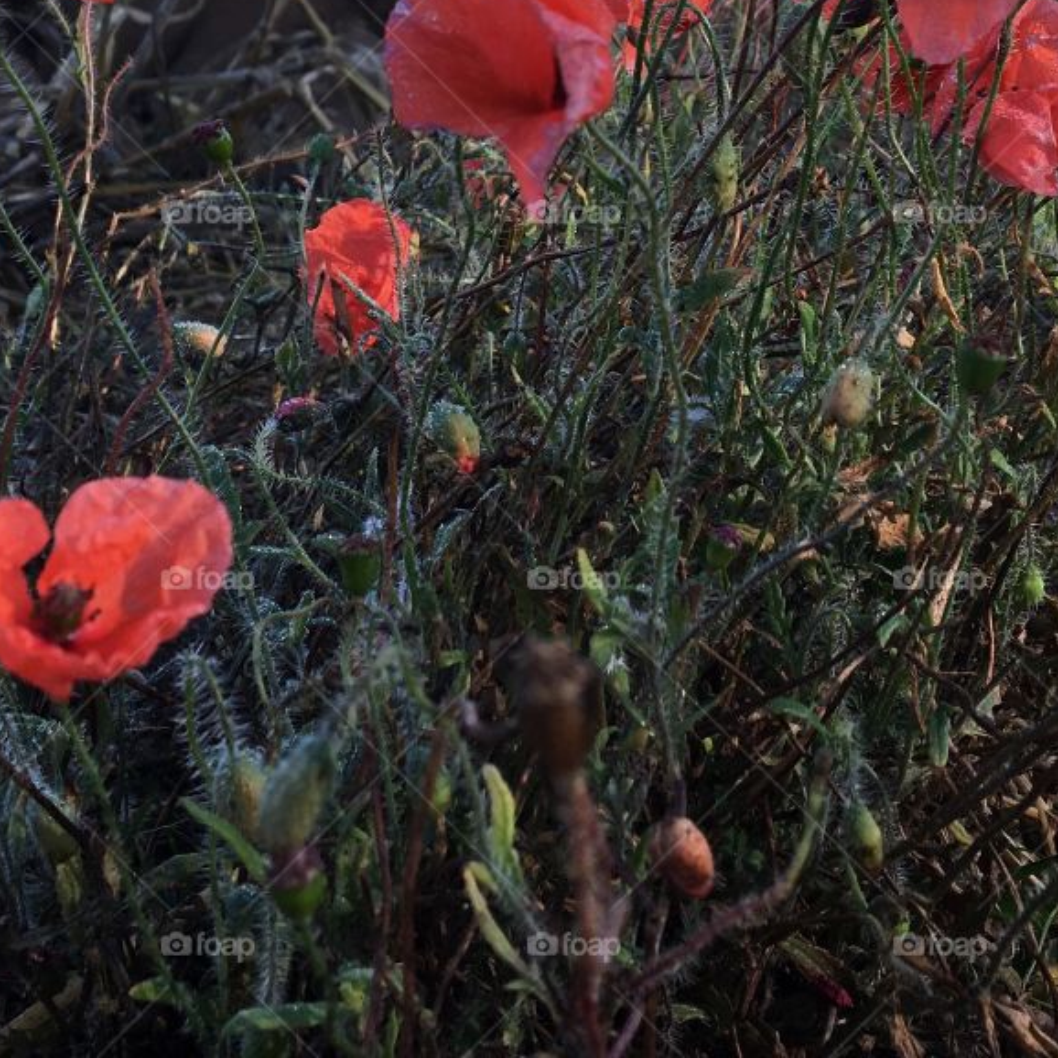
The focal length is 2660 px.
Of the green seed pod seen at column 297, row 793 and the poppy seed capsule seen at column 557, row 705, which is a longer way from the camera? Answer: green seed pod
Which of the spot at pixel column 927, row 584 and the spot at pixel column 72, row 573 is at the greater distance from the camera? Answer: spot at pixel column 927, row 584
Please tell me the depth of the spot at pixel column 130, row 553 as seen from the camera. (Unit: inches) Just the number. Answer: 18.1
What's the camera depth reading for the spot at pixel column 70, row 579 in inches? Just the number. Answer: 17.9
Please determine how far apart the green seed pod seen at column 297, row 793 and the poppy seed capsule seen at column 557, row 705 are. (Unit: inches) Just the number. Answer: 2.9
